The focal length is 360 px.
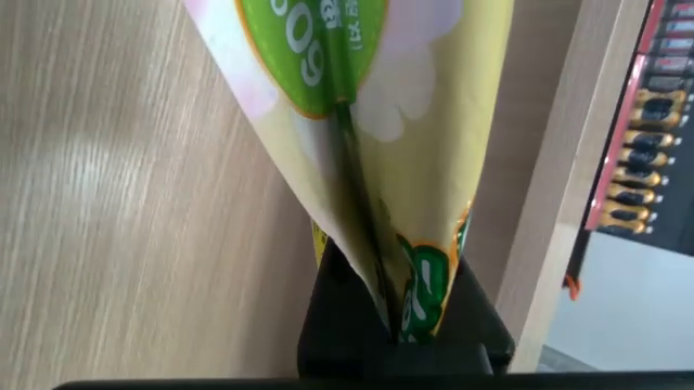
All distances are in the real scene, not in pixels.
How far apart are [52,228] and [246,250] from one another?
0.178 meters

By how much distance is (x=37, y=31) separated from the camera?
0.225 m

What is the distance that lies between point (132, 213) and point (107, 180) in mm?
35

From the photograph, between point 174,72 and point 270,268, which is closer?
point 174,72

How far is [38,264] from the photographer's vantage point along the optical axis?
25.7cm

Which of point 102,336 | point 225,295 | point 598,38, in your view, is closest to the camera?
point 598,38

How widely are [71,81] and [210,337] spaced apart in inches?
11.02

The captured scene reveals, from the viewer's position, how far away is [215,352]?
0.398 m

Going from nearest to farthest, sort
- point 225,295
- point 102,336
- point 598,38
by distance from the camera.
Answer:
point 598,38 → point 102,336 → point 225,295

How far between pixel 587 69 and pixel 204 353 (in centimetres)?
43.8

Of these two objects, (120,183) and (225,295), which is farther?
(225,295)

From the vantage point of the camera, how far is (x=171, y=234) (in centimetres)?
32.6

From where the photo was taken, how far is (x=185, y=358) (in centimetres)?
37.0

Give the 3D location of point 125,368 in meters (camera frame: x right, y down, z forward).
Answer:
(-0.203, 0.164, 0.324)

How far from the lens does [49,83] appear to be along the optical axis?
0.236 meters

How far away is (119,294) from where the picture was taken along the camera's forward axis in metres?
0.305

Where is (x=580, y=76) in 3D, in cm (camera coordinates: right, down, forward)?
(16.1, -7.9, 24.3)

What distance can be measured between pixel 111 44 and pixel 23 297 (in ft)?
0.634

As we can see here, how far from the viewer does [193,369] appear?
1.249ft

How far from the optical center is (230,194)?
0.363m

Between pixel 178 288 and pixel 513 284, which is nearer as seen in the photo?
pixel 513 284

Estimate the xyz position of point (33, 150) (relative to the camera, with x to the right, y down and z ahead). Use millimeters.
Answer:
(-211, -28, 239)

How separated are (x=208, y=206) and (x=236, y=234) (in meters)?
0.050
